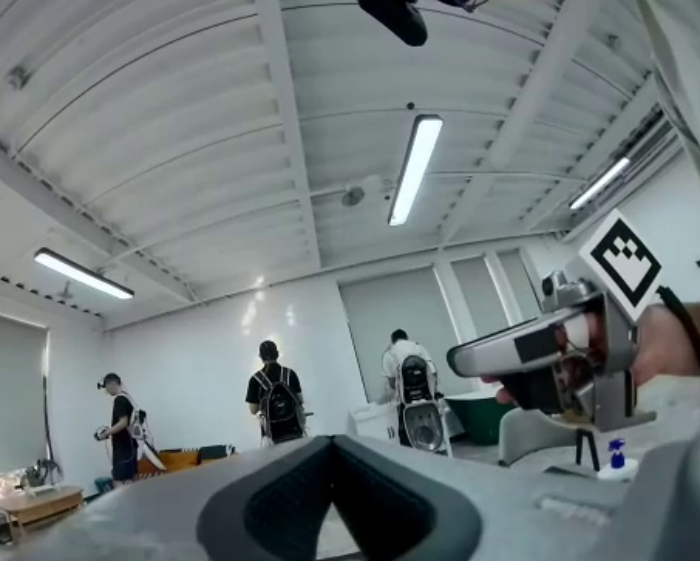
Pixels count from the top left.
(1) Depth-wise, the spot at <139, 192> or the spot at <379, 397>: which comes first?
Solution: The spot at <139, 192>.
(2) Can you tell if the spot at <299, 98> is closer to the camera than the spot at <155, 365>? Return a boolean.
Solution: True
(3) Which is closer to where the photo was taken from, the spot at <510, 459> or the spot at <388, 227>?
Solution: The spot at <510, 459>.
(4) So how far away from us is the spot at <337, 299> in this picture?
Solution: 10.1 ft.
